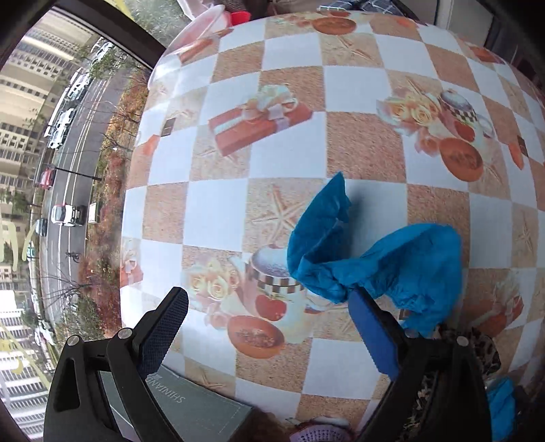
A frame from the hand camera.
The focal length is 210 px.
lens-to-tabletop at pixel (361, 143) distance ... 14.6cm
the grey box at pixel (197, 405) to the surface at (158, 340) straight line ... 14.4cm
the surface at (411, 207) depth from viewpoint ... 13.1cm
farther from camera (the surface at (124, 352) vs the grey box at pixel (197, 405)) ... the grey box at pixel (197, 405)
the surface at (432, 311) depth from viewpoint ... 11.4cm
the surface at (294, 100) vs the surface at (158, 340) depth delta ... 9.1cm
